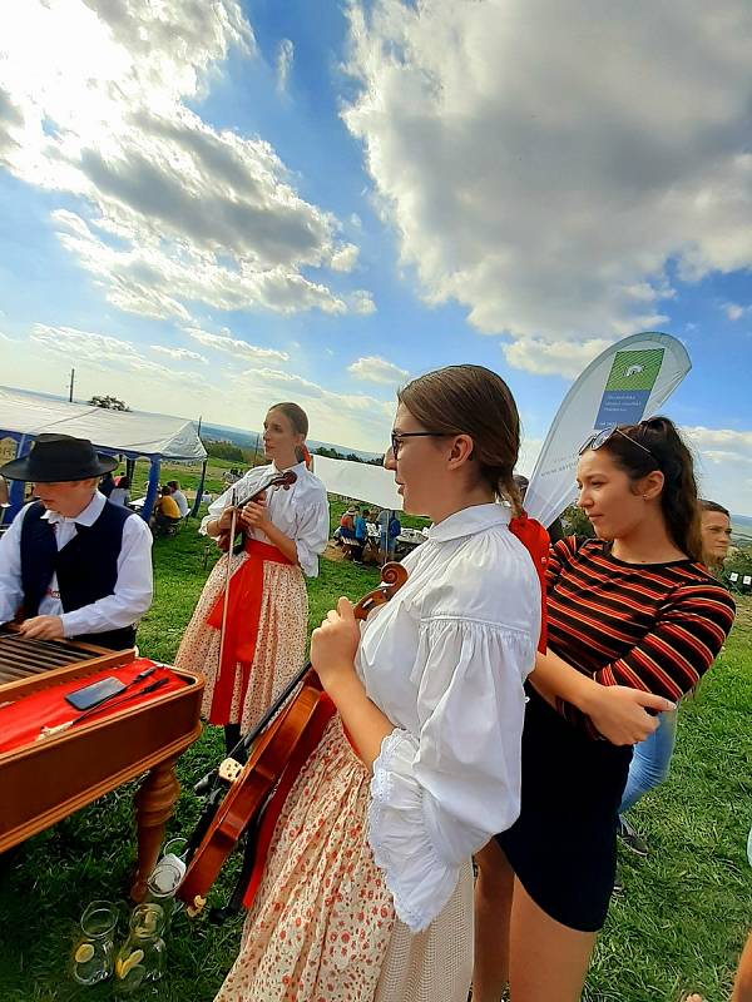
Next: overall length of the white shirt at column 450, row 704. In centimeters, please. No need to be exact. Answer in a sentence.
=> In real life, the white shirt at column 450, row 704 is about 54 cm long.
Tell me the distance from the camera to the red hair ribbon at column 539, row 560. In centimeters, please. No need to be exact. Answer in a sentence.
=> Looking through the camera, the red hair ribbon at column 539, row 560 is about 91 cm away.
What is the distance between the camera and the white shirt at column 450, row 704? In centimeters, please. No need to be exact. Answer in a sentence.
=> From where the picture was taken, the white shirt at column 450, row 704 is about 70 cm away.
